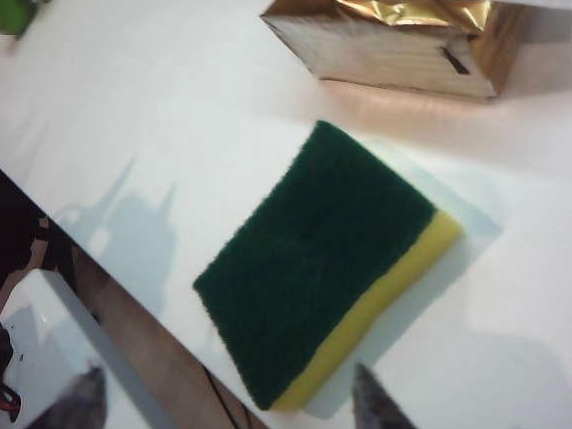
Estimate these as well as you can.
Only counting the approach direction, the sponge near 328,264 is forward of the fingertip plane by 7.3 centimetres.
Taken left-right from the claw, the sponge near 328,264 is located 2.8 centimetres to the right.
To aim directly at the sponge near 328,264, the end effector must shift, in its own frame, down.
